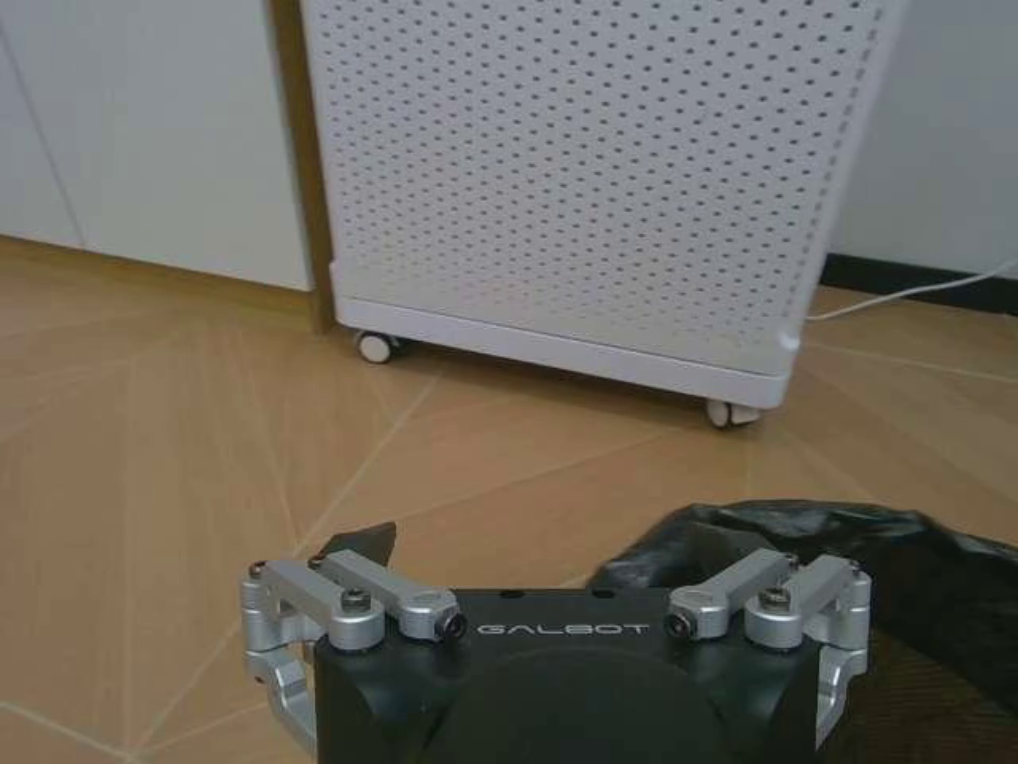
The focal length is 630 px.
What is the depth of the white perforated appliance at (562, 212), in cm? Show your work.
Physical size ≈ 54.1 cm
Edge pixels: (330, 212), (835, 212)
Size in pixels = 835 - 330 = 505 px
Distance = focal length · physical size / size in pixels = 630 · 54.1 / 505 = 67.5 cm
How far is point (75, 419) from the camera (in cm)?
73.3
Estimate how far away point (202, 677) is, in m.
0.485
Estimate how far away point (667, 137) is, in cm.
57.6
